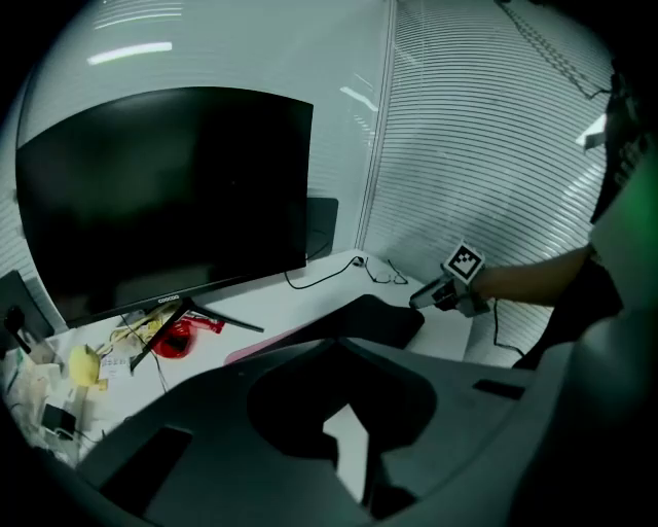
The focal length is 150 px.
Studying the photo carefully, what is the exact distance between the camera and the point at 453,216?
1.556 ft

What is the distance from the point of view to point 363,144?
0.57m

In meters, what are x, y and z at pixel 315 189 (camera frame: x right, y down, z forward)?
(-0.061, -0.263, 0.531)

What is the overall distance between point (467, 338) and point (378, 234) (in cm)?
56.3

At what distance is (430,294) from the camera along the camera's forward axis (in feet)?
1.04

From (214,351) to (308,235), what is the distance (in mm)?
442

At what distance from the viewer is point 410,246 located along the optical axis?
0.63m

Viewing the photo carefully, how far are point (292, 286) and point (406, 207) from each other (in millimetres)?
557

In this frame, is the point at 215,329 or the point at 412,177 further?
the point at 412,177

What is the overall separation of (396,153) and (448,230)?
1.290 ft

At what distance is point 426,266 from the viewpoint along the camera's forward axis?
1.953 feet

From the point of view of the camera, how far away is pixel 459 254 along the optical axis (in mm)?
264

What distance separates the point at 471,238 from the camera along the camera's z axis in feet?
1.46

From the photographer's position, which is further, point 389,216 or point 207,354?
point 389,216

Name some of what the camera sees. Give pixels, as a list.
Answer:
- large dark monitor [154, 196]

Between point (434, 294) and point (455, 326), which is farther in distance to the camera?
point (455, 326)

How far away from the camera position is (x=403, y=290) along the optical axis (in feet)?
1.75

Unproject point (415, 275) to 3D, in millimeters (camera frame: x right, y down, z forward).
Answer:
(372, 59, 638)
